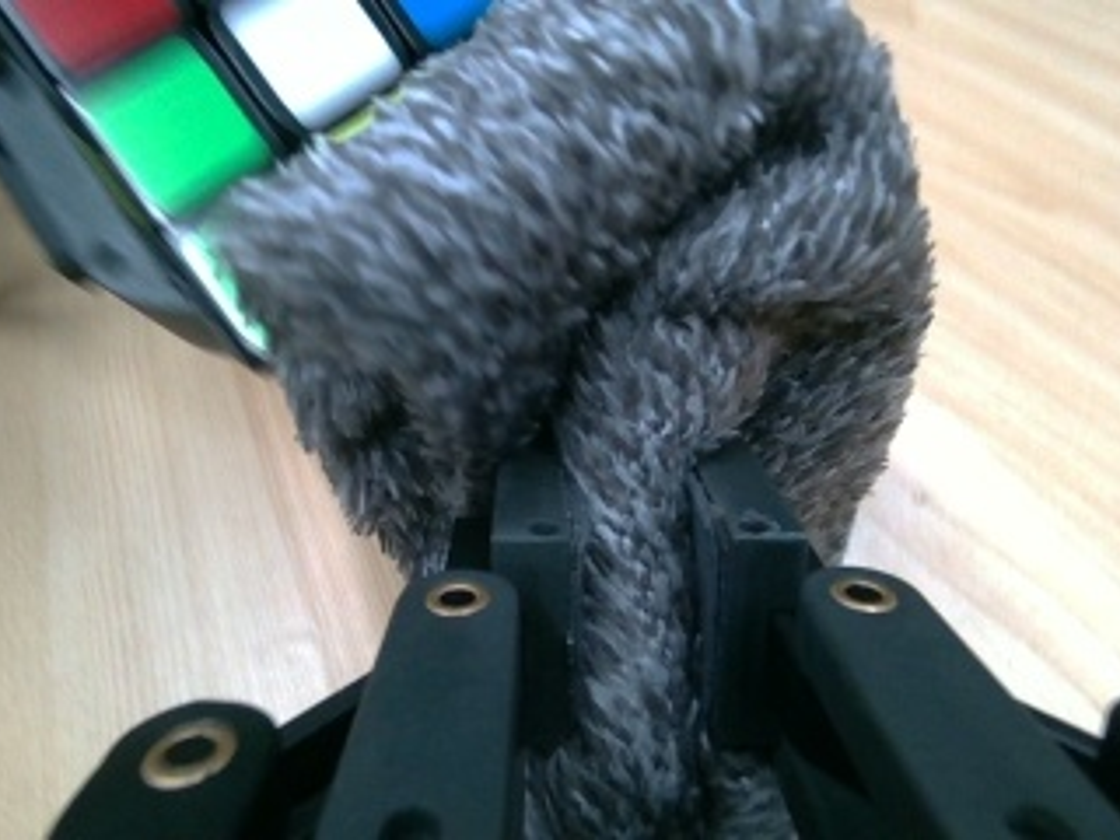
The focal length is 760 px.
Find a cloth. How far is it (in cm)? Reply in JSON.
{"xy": [635, 295], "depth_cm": 8.7}
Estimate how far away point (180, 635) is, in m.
0.19
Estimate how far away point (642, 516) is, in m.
0.08
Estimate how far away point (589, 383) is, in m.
0.09
